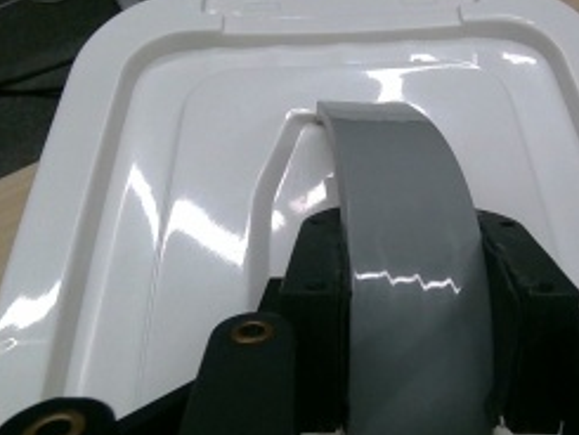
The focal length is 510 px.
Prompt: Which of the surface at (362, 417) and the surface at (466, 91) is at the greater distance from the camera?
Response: the surface at (466, 91)

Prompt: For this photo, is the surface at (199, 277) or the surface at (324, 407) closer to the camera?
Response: the surface at (324, 407)

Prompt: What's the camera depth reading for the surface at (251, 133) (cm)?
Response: approx. 16.7 cm

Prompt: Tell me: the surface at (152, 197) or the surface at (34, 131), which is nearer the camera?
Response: the surface at (152, 197)

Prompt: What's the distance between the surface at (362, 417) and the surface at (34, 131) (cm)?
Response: approx. 153.8 cm

